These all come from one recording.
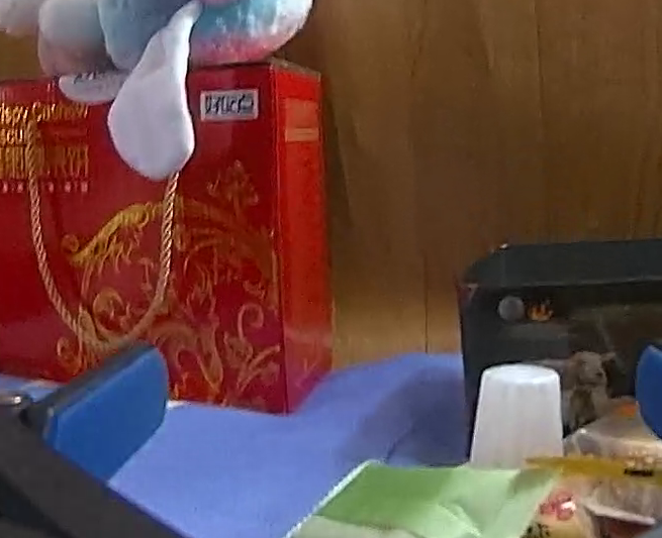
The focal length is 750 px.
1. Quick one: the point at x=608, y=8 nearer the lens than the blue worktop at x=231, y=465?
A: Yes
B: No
B
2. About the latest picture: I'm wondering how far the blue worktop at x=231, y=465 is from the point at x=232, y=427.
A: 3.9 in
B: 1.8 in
B
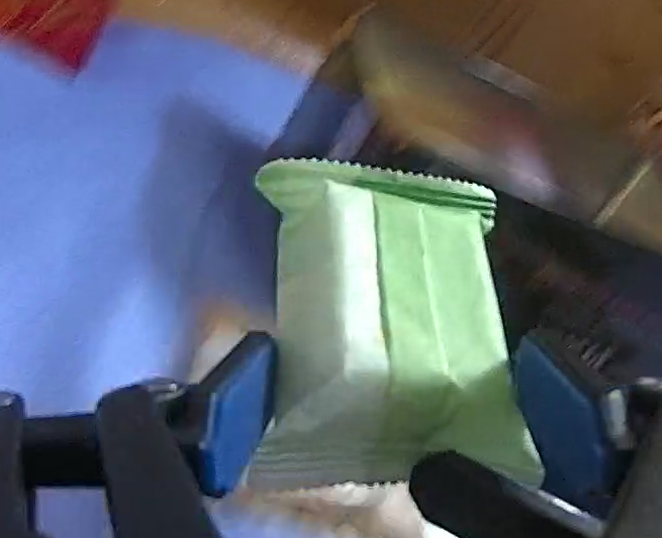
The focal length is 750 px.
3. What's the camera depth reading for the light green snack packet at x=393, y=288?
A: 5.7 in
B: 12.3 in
A
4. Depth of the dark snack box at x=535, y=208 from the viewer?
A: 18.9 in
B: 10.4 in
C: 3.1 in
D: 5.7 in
B
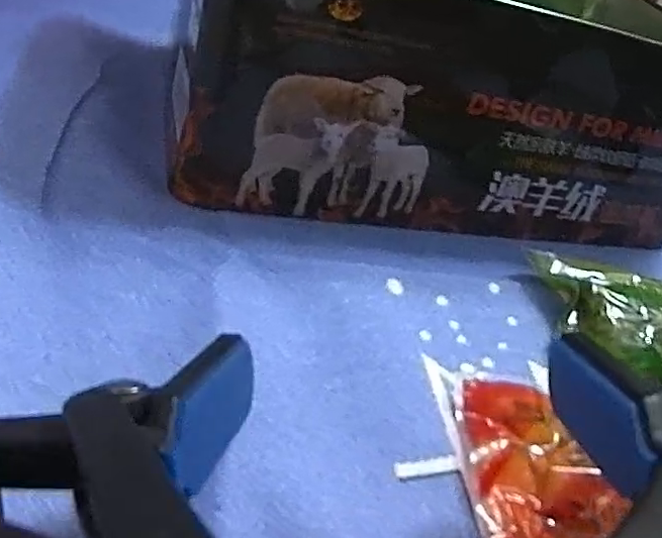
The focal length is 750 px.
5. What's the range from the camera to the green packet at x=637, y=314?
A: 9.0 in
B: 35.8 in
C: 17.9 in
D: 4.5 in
A
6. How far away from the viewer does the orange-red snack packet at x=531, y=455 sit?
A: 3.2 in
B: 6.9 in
B
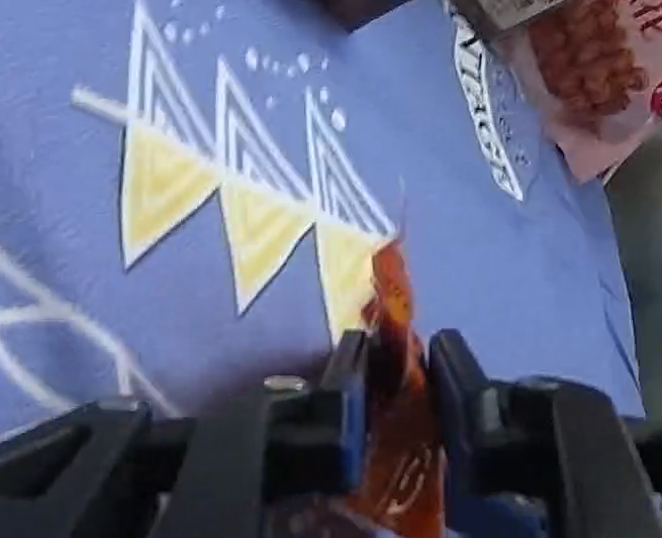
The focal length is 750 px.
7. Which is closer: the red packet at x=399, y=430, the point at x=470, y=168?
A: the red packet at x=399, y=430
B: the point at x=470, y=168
A
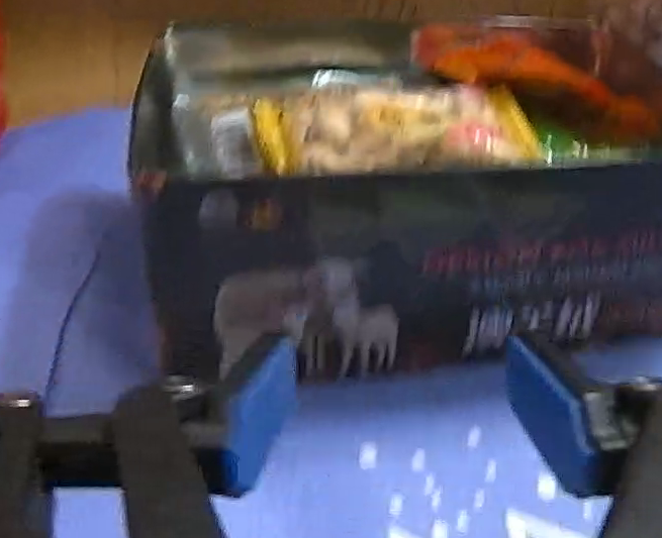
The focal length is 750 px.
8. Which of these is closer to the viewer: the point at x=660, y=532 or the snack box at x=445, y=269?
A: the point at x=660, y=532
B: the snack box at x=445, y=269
A
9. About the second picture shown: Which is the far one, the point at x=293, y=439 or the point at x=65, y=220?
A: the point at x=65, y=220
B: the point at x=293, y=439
A
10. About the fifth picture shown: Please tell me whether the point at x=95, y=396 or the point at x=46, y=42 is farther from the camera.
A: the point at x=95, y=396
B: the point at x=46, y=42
B
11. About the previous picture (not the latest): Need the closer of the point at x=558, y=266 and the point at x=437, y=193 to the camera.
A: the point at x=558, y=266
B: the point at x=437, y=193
B
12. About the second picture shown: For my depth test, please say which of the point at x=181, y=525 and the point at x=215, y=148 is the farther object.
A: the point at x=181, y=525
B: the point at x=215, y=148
B
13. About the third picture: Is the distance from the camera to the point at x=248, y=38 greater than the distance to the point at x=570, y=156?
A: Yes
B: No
B
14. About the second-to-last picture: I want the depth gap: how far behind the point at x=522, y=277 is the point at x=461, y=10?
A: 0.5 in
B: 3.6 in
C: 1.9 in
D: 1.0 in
B
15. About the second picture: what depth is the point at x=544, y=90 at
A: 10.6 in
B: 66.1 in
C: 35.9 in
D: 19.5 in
D
